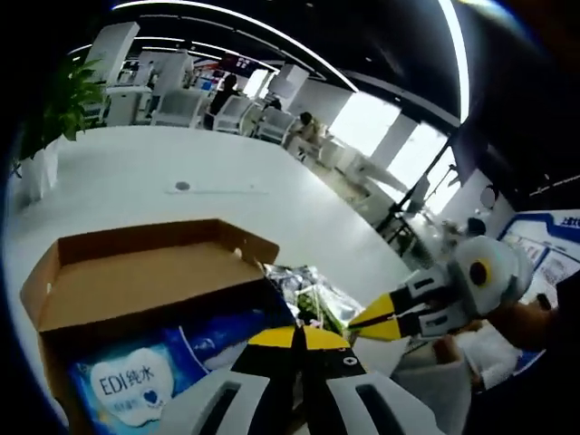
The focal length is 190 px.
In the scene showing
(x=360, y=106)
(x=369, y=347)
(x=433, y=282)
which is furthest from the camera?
(x=360, y=106)

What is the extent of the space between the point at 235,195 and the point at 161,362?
43.3cm

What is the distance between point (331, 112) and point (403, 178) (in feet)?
8.683

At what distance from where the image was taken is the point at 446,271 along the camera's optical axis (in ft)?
0.534

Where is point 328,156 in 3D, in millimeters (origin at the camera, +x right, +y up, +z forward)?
(652, 1888, 4109)

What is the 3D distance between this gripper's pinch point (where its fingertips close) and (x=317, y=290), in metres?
0.061

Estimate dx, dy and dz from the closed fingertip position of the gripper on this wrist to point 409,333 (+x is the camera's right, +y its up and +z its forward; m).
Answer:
(0.104, -0.038, 0.018)

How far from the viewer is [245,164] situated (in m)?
0.665

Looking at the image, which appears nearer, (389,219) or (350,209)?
(350,209)

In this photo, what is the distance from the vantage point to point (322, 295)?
7.06 inches

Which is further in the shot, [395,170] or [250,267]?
[395,170]

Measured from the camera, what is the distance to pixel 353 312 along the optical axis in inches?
7.05

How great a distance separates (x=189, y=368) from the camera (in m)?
0.133

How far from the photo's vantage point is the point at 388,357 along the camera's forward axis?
31.4cm

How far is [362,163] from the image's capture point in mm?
4212

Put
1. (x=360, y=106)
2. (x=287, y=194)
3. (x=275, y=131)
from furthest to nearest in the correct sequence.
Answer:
(x=360, y=106)
(x=275, y=131)
(x=287, y=194)

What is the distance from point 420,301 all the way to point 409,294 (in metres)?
0.018

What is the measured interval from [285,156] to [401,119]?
415.3cm

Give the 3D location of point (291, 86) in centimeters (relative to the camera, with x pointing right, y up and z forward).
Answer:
(-16.2, 277.1, 269.5)

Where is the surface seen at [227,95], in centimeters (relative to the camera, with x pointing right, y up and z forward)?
(-89.0, 173.5, 172.8)

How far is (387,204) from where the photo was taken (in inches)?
80.81

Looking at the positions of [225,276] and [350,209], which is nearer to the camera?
[225,276]

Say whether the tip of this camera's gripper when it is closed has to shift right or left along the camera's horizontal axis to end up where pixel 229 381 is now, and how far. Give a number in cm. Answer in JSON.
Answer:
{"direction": "left", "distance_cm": 2.2}

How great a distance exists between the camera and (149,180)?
349 millimetres

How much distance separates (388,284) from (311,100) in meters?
5.904

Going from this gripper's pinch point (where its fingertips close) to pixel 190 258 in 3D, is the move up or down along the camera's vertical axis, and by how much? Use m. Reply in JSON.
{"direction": "up", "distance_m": 0.022}

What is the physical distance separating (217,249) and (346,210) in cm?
62.6
